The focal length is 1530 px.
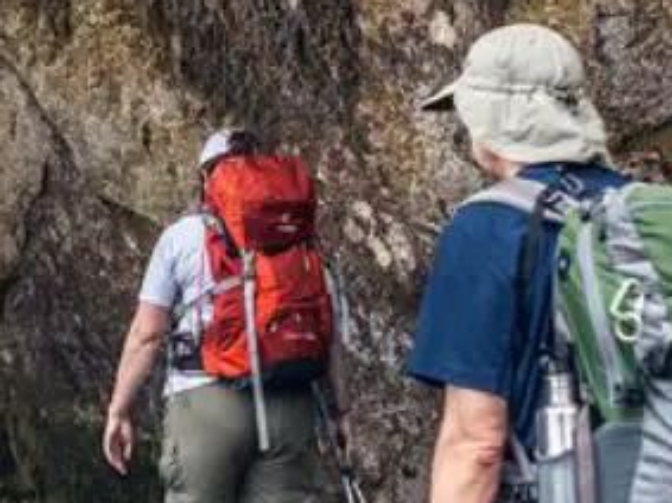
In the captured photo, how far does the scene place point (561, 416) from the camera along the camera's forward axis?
279 centimetres

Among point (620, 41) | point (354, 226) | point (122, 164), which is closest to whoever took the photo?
point (620, 41)

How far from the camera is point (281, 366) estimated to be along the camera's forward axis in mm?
5055

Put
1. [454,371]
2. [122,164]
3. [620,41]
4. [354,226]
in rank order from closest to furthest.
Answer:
[454,371], [620,41], [354,226], [122,164]

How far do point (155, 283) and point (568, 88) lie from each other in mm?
2365

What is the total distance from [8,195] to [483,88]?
5.58 meters

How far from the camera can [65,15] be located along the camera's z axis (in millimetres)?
7463

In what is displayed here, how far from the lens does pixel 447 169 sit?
560 centimetres

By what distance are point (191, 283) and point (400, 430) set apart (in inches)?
48.3

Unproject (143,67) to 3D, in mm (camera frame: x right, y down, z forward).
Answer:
(-895, -856, 7052)

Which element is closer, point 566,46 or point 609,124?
point 566,46

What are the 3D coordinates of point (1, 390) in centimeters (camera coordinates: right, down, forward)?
(-193, 80, 869)

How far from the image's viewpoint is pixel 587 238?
2.75m

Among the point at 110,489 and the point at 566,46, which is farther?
the point at 110,489

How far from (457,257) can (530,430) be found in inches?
13.8

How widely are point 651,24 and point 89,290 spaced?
376 cm

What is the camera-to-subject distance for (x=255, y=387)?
5.07 metres

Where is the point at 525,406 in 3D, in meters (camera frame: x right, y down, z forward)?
(0.35, 0.29, 2.85)

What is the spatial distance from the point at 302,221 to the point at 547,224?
7.49 feet

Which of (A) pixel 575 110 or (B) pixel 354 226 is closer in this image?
(A) pixel 575 110

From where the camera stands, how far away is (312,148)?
240 inches

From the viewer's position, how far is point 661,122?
195 inches

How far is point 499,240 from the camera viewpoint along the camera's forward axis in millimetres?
2800
